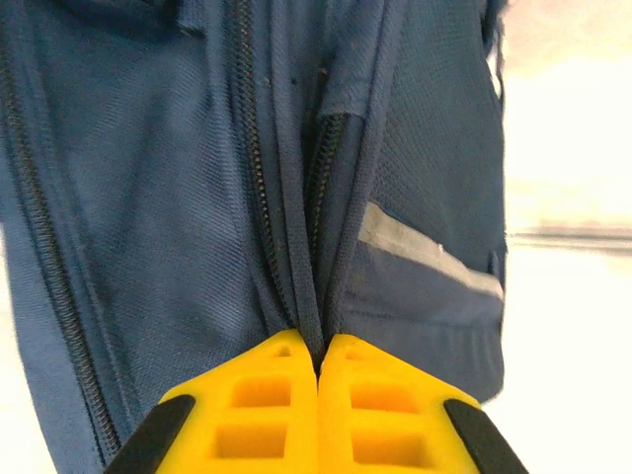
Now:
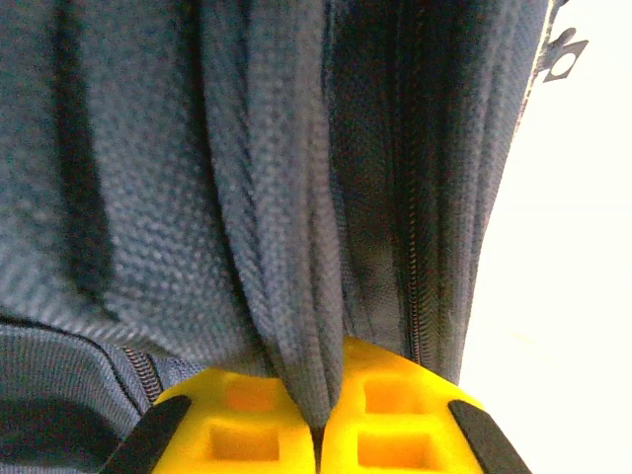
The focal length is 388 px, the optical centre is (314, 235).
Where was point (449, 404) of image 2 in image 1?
on the gripper
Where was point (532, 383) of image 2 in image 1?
out of view
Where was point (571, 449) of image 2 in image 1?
out of view
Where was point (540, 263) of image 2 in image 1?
[612, 141]
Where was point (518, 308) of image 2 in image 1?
[612, 203]
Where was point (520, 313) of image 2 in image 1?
[617, 208]
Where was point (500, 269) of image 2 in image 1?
[571, 168]
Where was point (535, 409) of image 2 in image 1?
out of view
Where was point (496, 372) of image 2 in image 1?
[616, 281]
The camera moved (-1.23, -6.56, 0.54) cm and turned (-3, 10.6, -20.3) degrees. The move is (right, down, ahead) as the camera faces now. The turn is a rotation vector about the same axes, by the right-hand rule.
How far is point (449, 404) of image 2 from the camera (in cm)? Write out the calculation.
Same point in image 1: it moves with the camera, so can't triangulate
Depth by eye ~ 6.1 cm
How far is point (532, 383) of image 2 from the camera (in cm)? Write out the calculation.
Same point in image 1: out of view, so can't triangulate
Depth by eye ~ 68.4 cm
